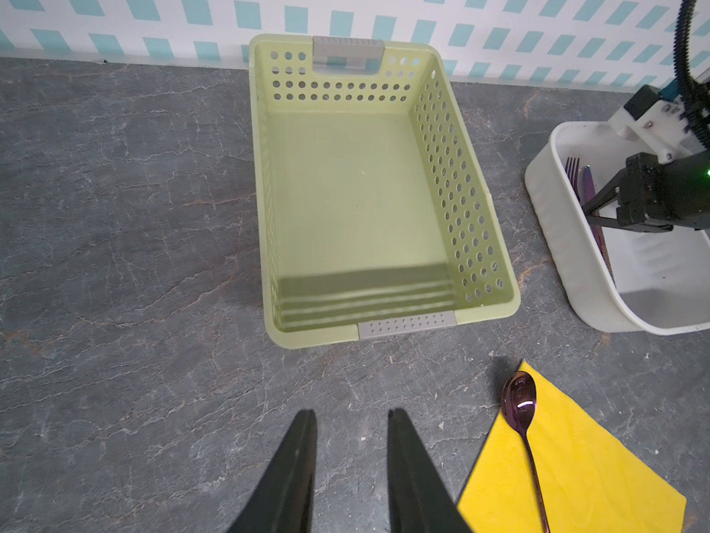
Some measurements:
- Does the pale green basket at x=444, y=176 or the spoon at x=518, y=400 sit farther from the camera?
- the pale green basket
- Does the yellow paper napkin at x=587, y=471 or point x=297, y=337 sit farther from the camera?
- the yellow paper napkin at x=587, y=471
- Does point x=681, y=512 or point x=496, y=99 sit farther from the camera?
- point x=496, y=99
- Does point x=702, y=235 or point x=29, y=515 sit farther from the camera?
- point x=702, y=235
